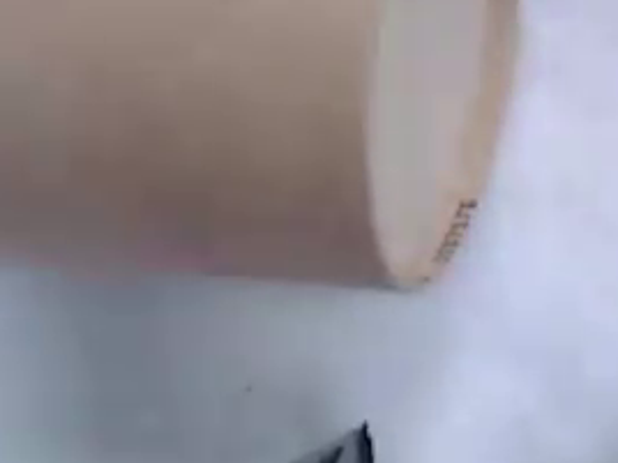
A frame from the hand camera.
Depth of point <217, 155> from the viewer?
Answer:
Estimated at 4 inches.
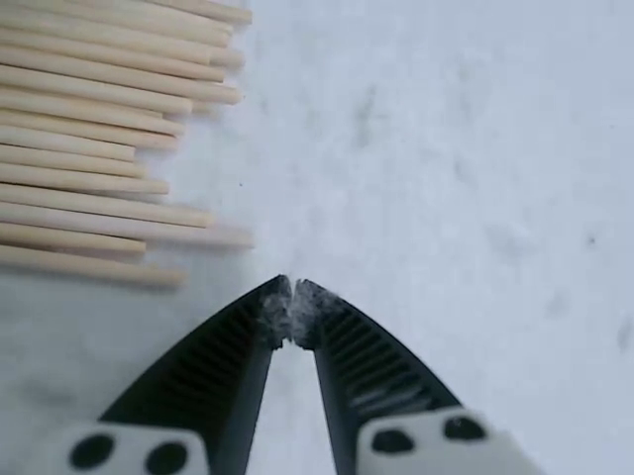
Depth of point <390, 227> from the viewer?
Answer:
Estimated at 7 inches.
